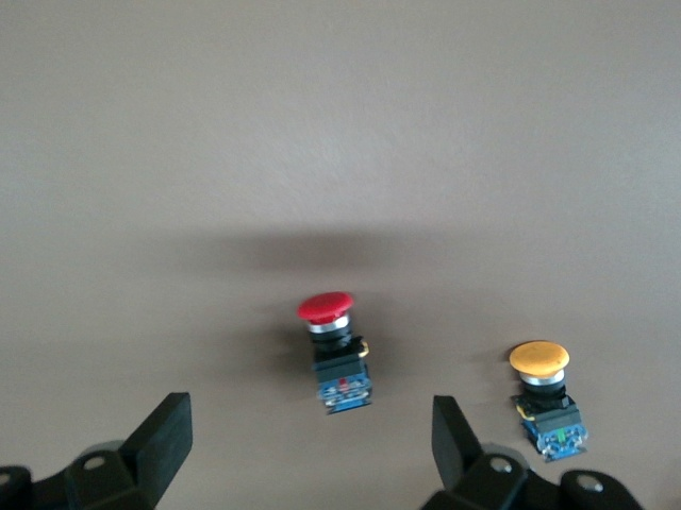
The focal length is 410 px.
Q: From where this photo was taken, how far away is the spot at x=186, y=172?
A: The camera is 28.4cm from the spot at x=186, y=172.
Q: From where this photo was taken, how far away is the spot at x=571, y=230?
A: The camera is 29.9cm from the spot at x=571, y=230.
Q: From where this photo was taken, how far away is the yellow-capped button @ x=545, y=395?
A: The camera is 29.1cm from the yellow-capped button @ x=545, y=395.
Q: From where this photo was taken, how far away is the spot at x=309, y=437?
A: The camera is 31.5cm from the spot at x=309, y=437.
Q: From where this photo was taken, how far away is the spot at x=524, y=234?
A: The camera is 29.8cm from the spot at x=524, y=234.
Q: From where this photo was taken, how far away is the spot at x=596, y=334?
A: The camera is 31.1cm from the spot at x=596, y=334.
